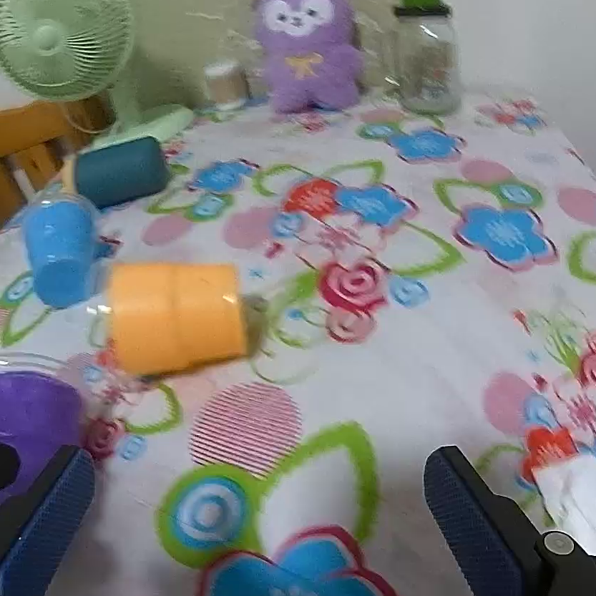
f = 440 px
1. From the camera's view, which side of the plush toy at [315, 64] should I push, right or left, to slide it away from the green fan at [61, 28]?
Left
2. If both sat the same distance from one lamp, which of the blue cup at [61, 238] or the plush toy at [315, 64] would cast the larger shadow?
The plush toy
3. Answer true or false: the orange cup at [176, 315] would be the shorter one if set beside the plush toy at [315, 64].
True
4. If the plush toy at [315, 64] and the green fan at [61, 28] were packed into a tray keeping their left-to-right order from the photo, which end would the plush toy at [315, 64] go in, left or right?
Right
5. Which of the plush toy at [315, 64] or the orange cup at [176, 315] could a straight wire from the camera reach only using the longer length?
The plush toy
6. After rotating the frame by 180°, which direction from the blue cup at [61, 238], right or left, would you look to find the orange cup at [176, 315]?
Left
